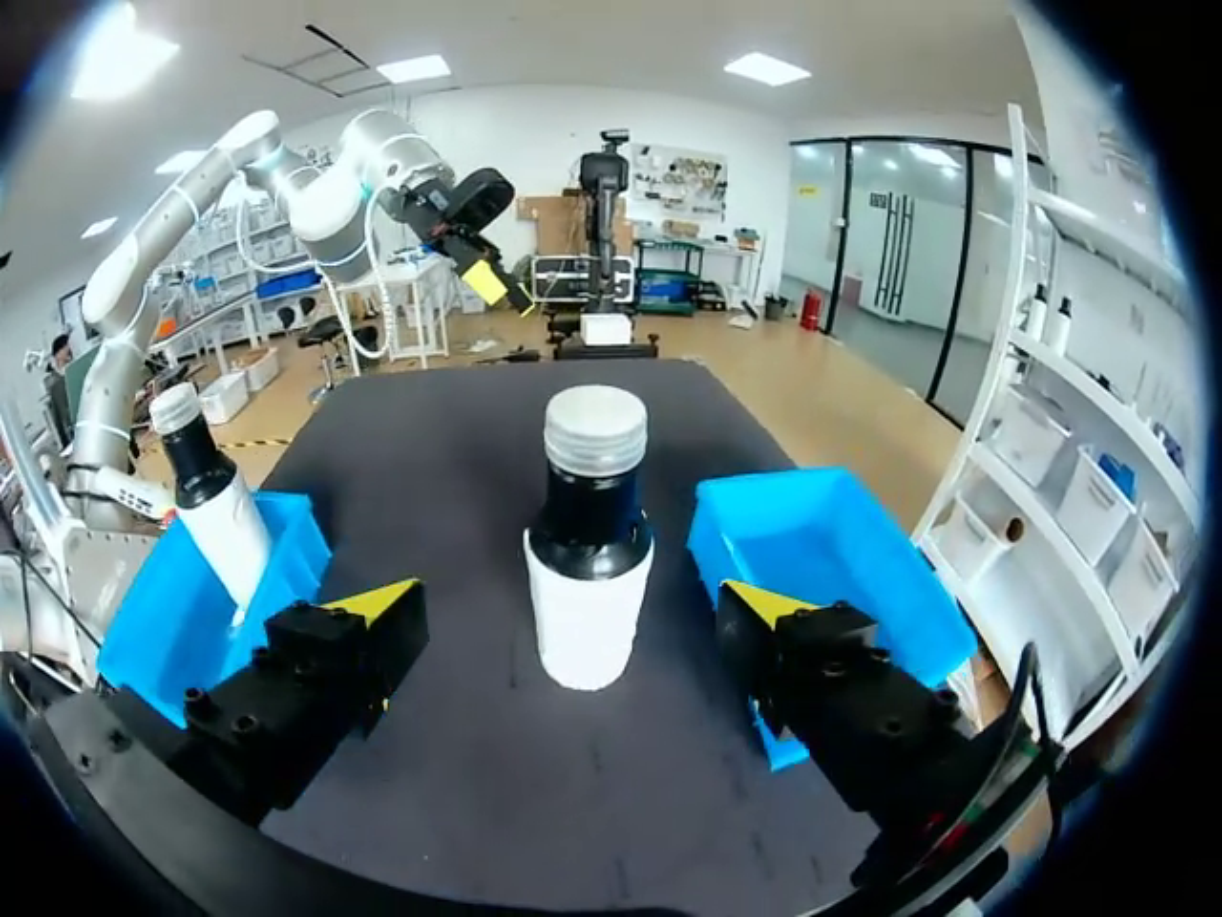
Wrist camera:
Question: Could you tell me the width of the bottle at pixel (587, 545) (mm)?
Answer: 61 mm

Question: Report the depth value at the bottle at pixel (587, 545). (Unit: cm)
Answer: 17.1 cm

